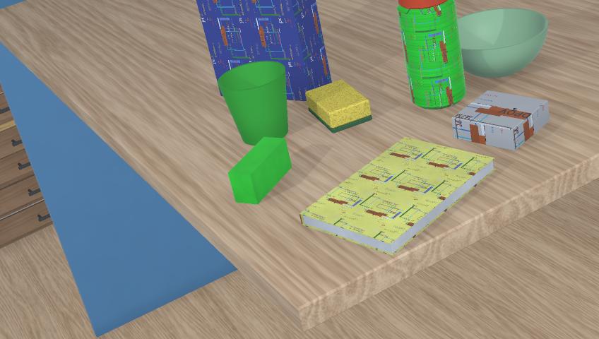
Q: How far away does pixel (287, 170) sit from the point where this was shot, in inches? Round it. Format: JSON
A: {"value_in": 45}
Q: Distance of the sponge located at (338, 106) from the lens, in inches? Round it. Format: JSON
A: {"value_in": 47}
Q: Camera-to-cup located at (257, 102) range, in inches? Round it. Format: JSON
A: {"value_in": 46}
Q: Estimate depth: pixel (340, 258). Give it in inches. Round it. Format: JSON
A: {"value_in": 38}
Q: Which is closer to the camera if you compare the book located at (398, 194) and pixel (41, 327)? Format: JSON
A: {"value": "book located at (398, 194)"}
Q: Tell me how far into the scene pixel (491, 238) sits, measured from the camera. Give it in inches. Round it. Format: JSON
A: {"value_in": 96}
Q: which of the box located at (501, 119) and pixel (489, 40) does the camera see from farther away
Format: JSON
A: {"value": "pixel (489, 40)"}
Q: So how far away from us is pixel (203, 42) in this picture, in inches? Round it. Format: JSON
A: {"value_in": 63}
